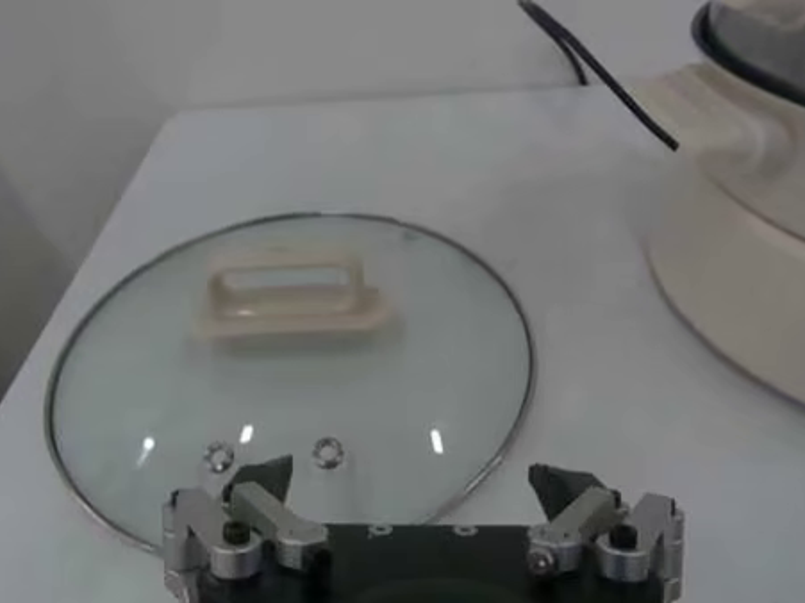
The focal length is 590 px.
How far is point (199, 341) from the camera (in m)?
0.344
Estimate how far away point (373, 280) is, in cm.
37.7
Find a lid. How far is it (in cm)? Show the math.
Location: (316, 336)
Endpoints: (49, 397), (531, 351)
Apparent span = √((531 − 49)² + (397 − 351)²) = 484 px
Actual span ≈ 26.7 cm
Distance = focal length × actual span / apparent span = 590 × 26.7 / 484 = 32.5 cm
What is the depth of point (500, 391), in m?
0.308
